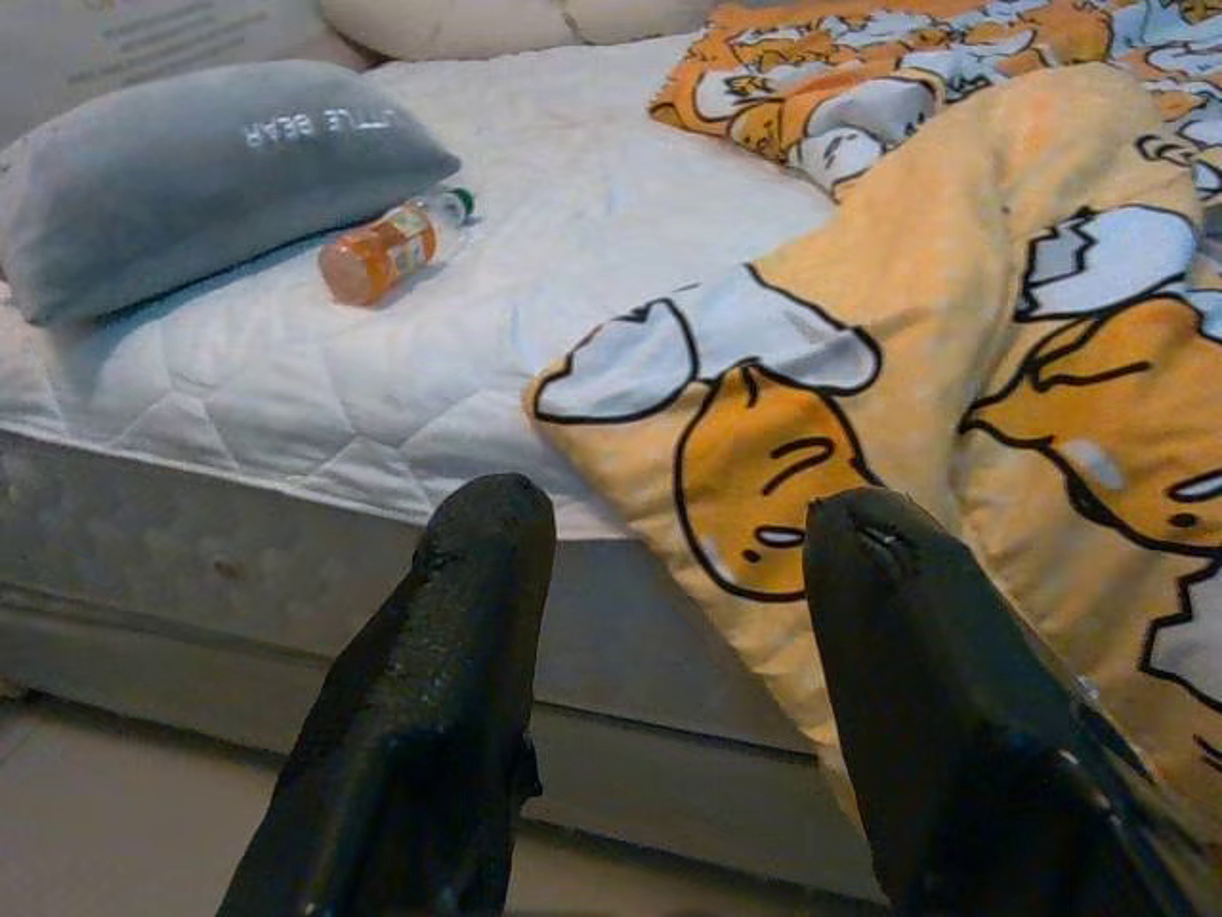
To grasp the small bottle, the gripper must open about five centimetres.
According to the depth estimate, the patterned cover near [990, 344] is forty-two centimetres from the camera.
